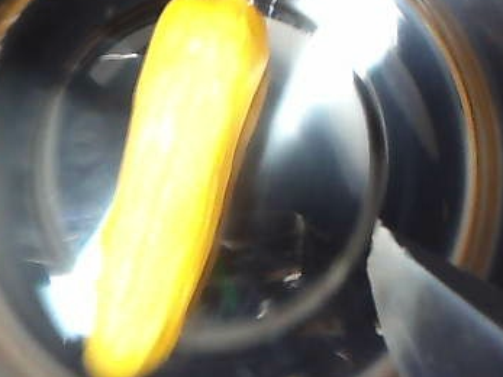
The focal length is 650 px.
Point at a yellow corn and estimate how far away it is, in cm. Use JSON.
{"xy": [174, 183], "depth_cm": 19.8}
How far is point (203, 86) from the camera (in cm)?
20.0
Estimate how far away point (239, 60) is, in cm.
20.2
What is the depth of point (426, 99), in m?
0.221
